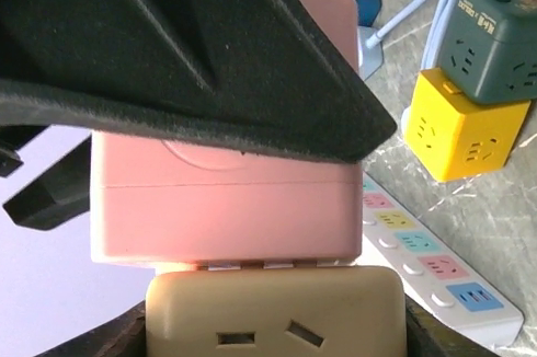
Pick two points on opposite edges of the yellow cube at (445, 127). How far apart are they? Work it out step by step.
True span ≈ 7.8 cm
Edge pixels: (409, 114), (510, 150)
Span in pixels = sqrt((510 - 409)^2 + (150 - 114)^2) = 107 px
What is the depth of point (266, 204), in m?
0.102
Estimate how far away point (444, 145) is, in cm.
32.9
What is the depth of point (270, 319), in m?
0.100
